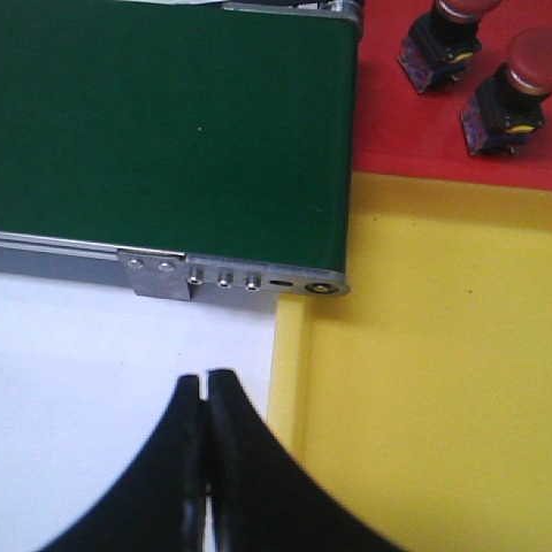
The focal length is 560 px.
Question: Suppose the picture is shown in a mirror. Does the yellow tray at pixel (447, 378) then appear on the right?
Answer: No.

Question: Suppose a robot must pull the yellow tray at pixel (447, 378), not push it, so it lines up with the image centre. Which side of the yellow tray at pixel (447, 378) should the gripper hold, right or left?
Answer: Left.

